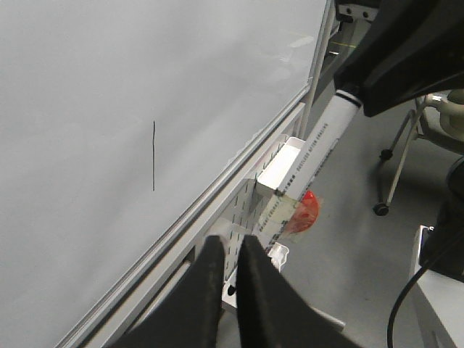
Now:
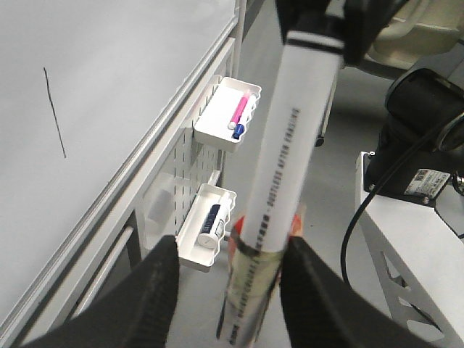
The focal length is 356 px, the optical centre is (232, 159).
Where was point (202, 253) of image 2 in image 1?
hidden
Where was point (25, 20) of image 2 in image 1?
[149, 87]
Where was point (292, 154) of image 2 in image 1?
moved
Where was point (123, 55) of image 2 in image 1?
[209, 114]
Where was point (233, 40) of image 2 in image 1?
[303, 105]
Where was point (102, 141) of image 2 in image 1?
[181, 182]
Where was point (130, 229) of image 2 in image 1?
[188, 263]
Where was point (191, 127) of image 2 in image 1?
[254, 179]
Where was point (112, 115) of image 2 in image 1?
[192, 161]
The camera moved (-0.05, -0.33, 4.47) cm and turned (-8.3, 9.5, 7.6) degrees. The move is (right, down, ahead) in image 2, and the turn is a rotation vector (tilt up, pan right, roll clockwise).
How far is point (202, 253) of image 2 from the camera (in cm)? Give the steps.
Same point in image 1: hidden, so can't triangulate
Estimated depth ~ 71.1 cm
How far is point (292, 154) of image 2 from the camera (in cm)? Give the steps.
Same point in image 1: it moved, so can't triangulate
Estimated depth ~ 9.6 cm
